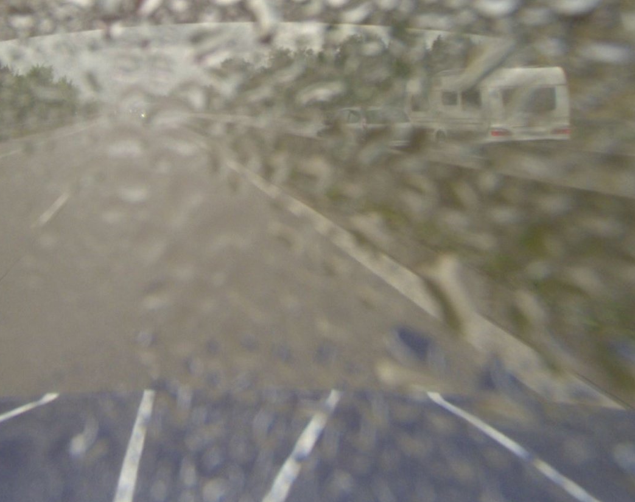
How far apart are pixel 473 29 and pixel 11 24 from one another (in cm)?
2398

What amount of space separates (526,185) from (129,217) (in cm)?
801

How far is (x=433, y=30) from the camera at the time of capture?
31.6 m

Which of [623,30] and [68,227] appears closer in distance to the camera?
[68,227]

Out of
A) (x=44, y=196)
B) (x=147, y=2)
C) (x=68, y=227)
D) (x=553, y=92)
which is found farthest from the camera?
(x=147, y=2)

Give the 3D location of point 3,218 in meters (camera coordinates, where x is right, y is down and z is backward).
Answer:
(-4.63, -0.32, -7.53)

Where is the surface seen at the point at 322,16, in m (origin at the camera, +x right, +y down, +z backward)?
(0.34, -11.85, -28.07)

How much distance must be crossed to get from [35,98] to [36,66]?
744 cm

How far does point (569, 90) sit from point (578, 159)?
1.61 m

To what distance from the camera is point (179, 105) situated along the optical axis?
3813 millimetres

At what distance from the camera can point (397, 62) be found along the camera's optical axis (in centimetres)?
4777

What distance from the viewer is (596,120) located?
15.1 m

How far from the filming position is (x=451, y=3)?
2913cm

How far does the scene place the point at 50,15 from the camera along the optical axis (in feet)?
78.2

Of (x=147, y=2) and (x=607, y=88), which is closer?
(x=607, y=88)

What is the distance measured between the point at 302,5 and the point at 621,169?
57.1 ft

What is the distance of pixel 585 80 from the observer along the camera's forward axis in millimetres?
14936

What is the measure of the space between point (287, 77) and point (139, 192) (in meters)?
64.6

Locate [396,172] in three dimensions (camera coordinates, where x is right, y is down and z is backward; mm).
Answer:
(963, -1058, -7990)

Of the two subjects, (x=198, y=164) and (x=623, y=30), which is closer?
(x=198, y=164)

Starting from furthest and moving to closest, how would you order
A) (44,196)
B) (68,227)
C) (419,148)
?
1. (419,148)
2. (44,196)
3. (68,227)

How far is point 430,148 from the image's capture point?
13235mm

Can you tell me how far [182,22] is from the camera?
87.8 ft
